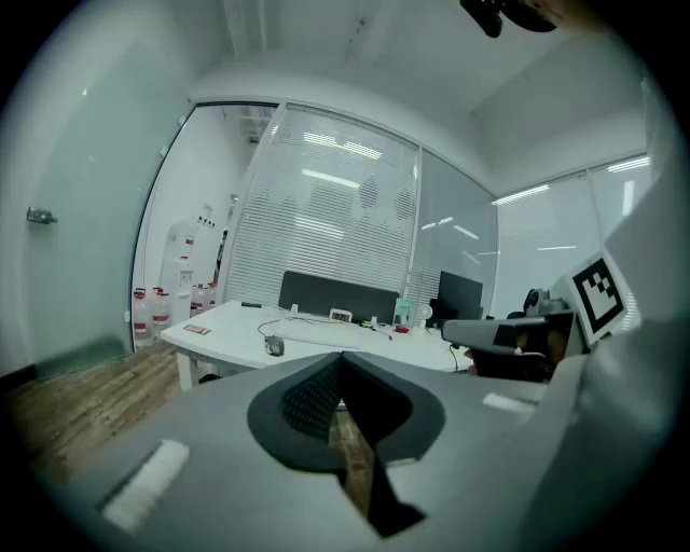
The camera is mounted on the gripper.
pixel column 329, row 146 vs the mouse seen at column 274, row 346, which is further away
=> Pixel column 329, row 146.
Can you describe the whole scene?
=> A wide fisheye view shows an office room with white walls, glass partitions with blinds, and a wood-look floor. A white desk with a dark divider holds a mouse, cables and other small items, and large water bottles stand beyond an open doorway on the left. The dark fingers of a gripper fill the lower middle, and a black and white square marker is on the right.
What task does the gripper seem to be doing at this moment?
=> No clear task; it isn't visibly holding anything.
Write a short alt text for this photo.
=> A fisheye view from a gripper in an office with a white desk and glass walls with blinds.
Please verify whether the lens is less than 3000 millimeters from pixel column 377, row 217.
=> Yes.
